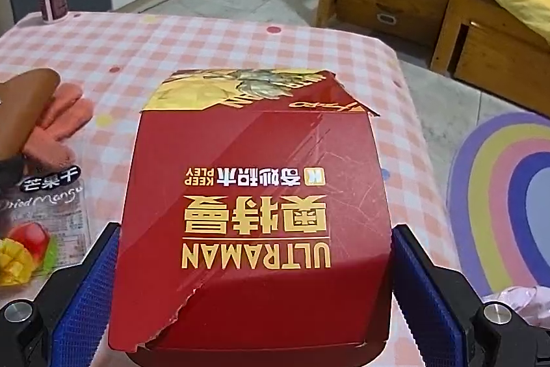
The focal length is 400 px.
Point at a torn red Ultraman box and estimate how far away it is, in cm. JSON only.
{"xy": [253, 250], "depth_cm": 10.7}
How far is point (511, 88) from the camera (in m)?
1.104
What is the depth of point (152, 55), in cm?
36.8
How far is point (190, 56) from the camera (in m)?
0.370
